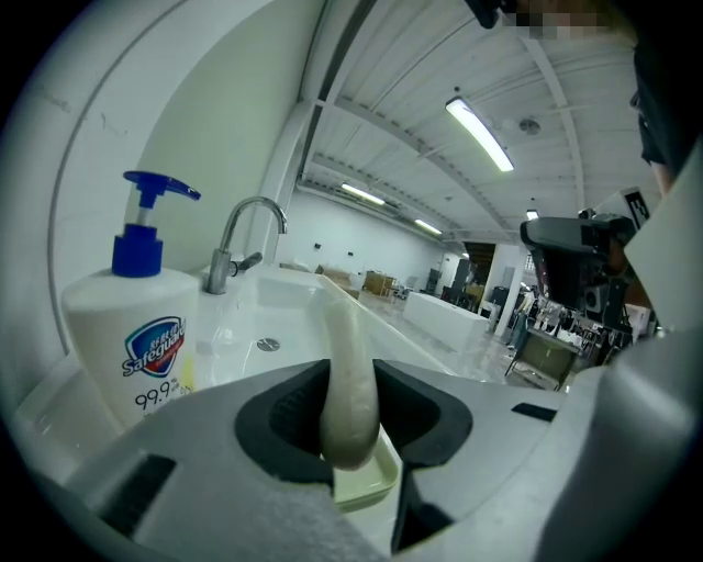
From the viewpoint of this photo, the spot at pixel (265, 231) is 161.8 centimetres away.
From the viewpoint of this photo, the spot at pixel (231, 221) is 33.6 centimetres away.
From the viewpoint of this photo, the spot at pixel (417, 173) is 299.0 centimetres away.
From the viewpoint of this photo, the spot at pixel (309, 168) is 387.8 centimetres away.
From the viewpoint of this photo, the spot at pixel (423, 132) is 182.9 centimetres away.
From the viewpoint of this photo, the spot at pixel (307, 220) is 493.5 centimetres away.
